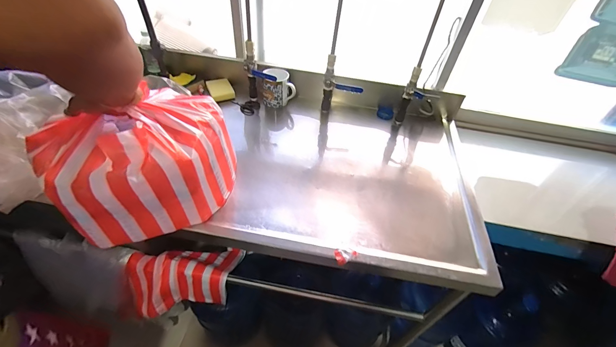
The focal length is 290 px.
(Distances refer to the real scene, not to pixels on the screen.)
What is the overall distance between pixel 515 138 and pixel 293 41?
960 millimetres

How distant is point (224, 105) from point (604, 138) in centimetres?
134.0

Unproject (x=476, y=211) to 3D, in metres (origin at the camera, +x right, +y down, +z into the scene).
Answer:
(0.429, 0.098, 0.750)

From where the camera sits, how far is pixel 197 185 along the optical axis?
589mm

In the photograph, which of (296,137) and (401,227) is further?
(296,137)

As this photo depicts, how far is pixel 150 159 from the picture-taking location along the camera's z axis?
49.8 cm

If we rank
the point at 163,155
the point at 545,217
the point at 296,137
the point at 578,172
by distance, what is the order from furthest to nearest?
the point at 545,217, the point at 578,172, the point at 296,137, the point at 163,155

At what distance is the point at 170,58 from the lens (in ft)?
3.376

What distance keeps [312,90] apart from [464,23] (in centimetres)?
48.8

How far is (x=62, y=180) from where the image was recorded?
0.483 metres

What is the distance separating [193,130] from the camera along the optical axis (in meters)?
0.584

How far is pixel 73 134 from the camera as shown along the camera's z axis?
51.9cm

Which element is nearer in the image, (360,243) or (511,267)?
(360,243)

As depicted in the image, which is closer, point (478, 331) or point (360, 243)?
point (360, 243)

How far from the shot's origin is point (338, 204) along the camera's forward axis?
76.0cm

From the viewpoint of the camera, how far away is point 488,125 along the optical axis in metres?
1.166

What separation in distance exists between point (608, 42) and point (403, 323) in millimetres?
1117

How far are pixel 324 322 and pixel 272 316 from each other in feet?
0.768

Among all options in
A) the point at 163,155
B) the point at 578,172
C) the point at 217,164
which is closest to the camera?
the point at 163,155

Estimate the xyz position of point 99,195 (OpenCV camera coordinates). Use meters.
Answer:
(-0.345, 0.036, 0.488)

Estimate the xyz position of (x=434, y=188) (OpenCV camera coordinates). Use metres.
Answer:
(0.341, 0.040, 0.792)

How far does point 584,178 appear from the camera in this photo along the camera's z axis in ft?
3.903

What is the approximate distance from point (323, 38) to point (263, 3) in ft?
0.889
